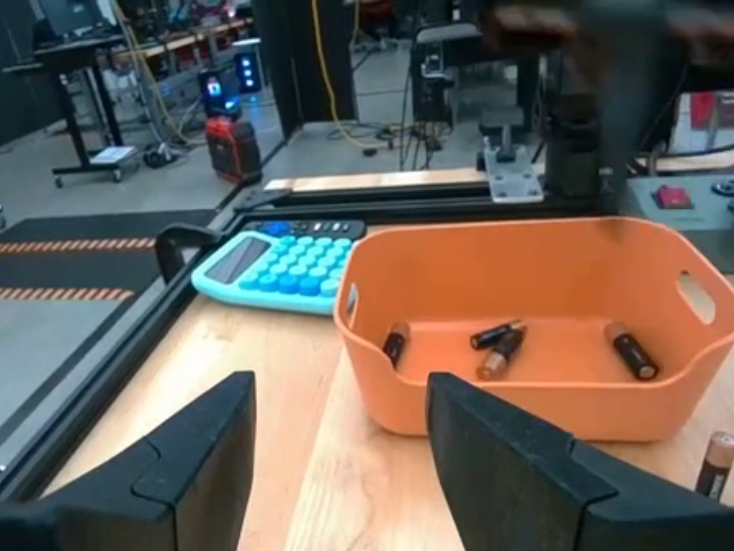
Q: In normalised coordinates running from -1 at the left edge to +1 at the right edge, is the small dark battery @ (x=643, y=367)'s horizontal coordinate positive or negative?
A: positive
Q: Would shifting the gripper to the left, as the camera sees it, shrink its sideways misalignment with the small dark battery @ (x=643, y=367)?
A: no
